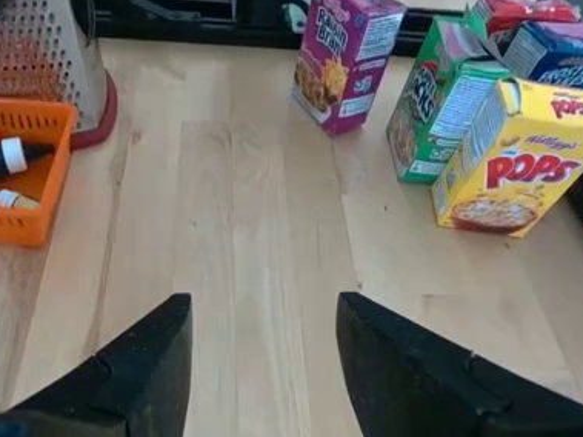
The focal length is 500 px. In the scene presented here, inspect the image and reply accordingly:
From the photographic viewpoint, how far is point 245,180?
0.43m

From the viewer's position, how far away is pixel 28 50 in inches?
14.03

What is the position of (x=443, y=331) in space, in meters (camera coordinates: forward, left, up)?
(0.375, -0.107, -0.081)

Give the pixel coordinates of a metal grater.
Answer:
(5,25)

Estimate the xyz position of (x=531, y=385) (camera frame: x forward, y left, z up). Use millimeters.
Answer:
(70, -31, -22)

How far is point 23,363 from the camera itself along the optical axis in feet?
0.97

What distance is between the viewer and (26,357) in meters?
0.30

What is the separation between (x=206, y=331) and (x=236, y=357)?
27 mm

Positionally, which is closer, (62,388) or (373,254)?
(62,388)

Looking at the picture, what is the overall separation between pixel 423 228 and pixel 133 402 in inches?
15.63

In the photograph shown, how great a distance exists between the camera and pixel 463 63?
37.5cm

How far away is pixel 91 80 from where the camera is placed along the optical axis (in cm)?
40.1

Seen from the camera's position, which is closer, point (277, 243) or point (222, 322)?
point (222, 322)

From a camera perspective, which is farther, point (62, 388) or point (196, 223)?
point (196, 223)

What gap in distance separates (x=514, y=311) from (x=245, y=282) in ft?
0.67

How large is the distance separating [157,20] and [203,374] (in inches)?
15.20

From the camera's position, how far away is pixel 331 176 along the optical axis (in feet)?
1.49

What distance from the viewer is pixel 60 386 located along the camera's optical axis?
0.06 meters
